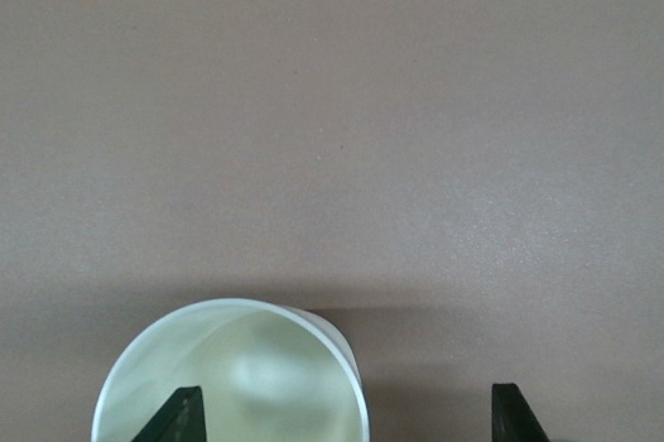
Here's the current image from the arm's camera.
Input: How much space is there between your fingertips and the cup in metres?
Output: About 0.059 m.
